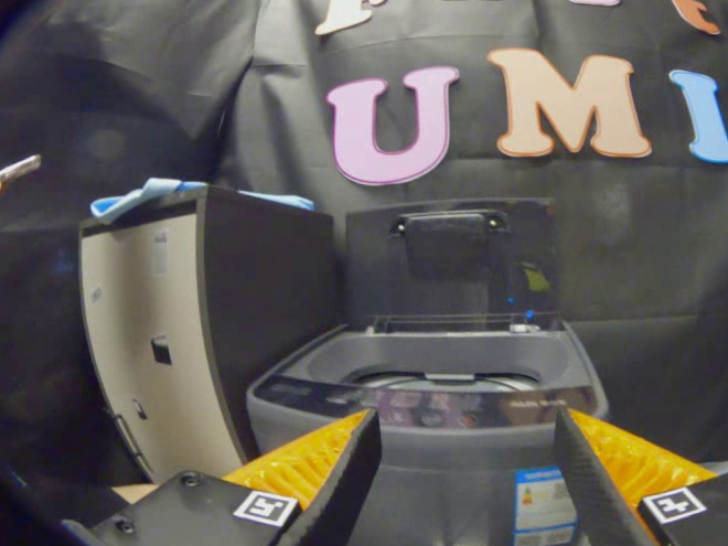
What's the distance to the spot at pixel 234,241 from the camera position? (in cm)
39.9 cm
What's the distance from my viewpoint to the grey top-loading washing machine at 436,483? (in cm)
26.8 cm
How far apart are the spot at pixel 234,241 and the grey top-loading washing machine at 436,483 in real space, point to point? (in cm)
35.1 cm
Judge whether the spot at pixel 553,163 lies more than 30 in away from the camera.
no
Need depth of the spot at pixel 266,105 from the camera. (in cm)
80.7 cm
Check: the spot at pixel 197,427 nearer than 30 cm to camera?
no
